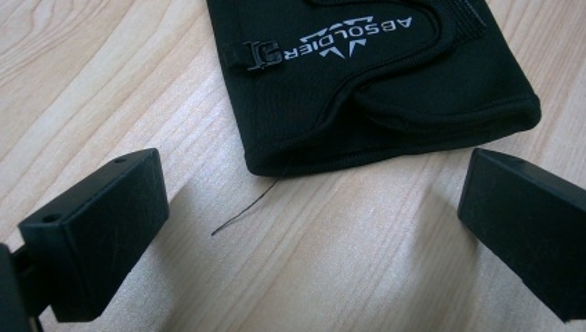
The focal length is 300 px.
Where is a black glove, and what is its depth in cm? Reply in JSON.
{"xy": [369, 80], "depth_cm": 9.6}
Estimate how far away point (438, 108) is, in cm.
9.2
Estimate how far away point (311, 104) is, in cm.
9.6
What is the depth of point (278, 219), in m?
0.096
